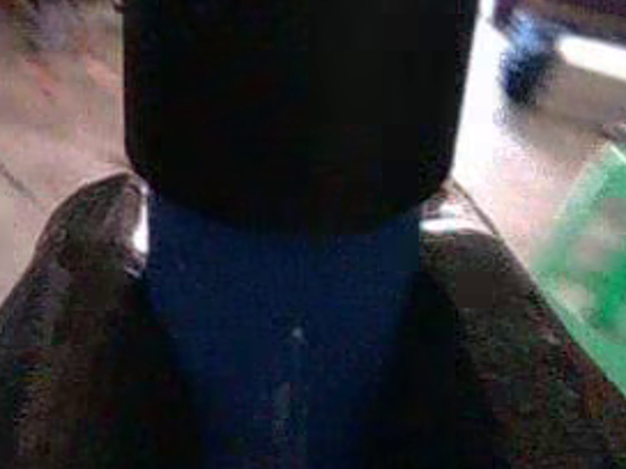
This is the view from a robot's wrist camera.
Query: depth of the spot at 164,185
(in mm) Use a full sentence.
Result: The distance between the lens and the spot at 164,185 is 65 millimetres.
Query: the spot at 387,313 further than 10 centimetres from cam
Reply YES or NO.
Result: NO
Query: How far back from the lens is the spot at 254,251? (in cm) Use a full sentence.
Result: The camera is separated from the spot at 254,251 by 6.4 centimetres.
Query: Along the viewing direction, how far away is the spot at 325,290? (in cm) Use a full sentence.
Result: From where the picture was taken, the spot at 325,290 is about 6.8 centimetres away.
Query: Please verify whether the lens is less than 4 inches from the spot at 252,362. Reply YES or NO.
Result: YES
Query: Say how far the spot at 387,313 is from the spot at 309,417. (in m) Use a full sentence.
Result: The direct distance between the spot at 387,313 and the spot at 309,417 works out to 0.010 metres.
